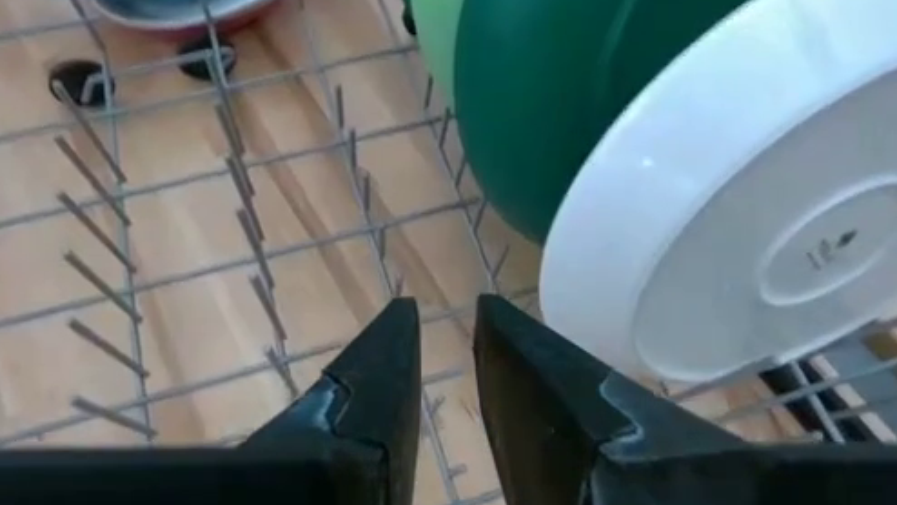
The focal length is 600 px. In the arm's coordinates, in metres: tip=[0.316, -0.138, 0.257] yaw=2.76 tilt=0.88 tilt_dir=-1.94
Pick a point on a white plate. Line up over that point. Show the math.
White plate: at (765, 211)
Where the gripper would land: (414, 492)
Gap right in the picture ~ 0.116 m
Gap up in the picture ~ 0.068 m
Picture right, in the arm's axes = (cos(yaw), sin(yaw)) = (cos(2.76), sin(2.76)) = (-0.928, 0.372)
Picture up, in the arm's axes = (-sin(yaw), cos(yaw)) = (-0.372, -0.928)
Move = gap right * picture right + gap up * picture up = 0.116 * (-0.928, 0.372) + 0.068 * (-0.372, -0.928) = (-0.133, -0.020) m
New position = tip + move = (0.316, -0.138) + (-0.133, -0.020) = (0.183, -0.158) m
Distance to move = sqrt((-0.133)**2 + (-0.020)**2) = 0.134 m
Already lined up (within 0.02 m)? 0.134 >= 0.02, so no
